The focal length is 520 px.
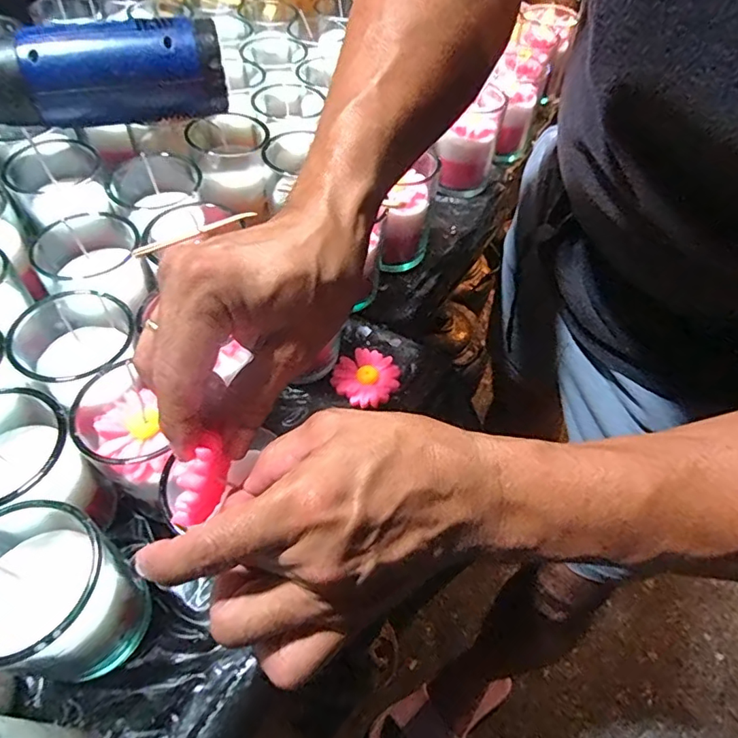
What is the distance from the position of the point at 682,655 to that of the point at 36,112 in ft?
4.099

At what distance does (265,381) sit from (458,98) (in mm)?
220

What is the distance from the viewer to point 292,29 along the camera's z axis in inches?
24.15

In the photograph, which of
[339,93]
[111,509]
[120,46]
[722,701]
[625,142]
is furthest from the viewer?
[722,701]

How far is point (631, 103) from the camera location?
233mm

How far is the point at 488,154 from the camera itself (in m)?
0.552

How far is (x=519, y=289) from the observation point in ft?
1.711

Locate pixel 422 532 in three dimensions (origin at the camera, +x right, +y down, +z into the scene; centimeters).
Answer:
(2.2, 6.7, 21.2)

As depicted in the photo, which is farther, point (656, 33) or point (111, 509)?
point (111, 509)

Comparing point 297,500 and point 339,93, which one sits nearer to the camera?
point 297,500

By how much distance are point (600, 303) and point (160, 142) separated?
0.421 m

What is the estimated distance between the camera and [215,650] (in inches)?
11.96

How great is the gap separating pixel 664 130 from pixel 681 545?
0.179 meters

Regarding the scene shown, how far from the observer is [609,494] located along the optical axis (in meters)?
0.222

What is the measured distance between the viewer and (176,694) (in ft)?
0.941

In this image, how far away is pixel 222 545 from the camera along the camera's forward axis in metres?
0.194

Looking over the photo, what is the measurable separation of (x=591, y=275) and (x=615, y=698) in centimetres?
88.2

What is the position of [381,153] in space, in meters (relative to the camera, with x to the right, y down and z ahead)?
(0.007, -0.117, 0.285)

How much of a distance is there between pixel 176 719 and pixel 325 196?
0.951 feet

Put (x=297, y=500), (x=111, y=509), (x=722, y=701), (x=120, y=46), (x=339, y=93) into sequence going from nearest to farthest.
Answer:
1. (x=297, y=500)
2. (x=339, y=93)
3. (x=111, y=509)
4. (x=120, y=46)
5. (x=722, y=701)

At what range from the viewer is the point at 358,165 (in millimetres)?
275

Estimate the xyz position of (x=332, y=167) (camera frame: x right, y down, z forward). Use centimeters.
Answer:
(-1.9, -10.5, 27.4)

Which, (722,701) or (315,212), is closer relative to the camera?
(315,212)
